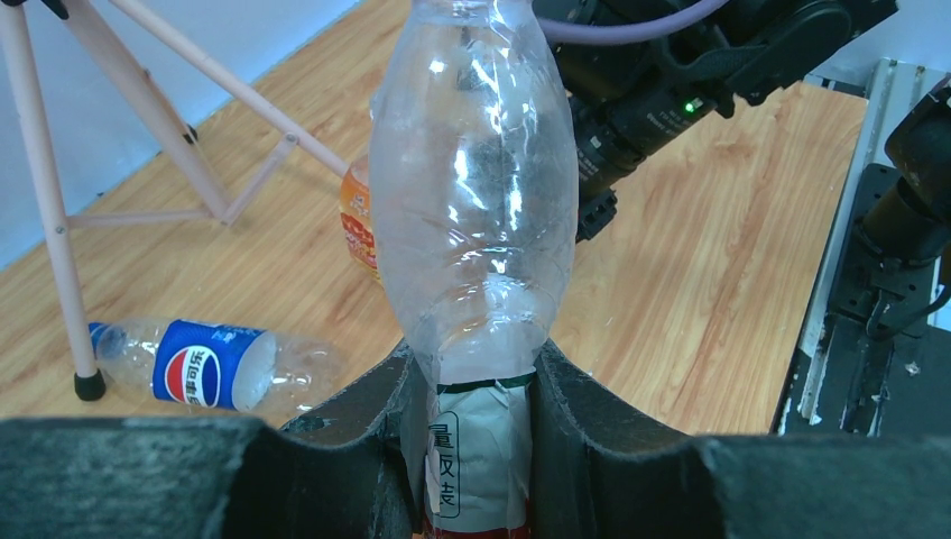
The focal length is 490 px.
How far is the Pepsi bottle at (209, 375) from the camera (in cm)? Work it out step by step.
True size ≈ 6.4 cm
Edges: (204, 406), (218, 324)
Apparent size = √((218 - 204)² + (406 - 324)²) = 83 px
Depth = focal length × true size / apparent size = 490 × 6.4 / 83 = 37.8 cm
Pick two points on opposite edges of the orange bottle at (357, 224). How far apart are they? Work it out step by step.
True size ≈ 7.9 cm
Edges: (351, 164), (362, 265)
Apparent size = √((362 - 351)² + (265 - 164)²) = 102 px
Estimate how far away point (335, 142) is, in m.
0.579
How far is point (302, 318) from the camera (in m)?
0.446
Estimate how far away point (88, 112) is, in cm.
52.7
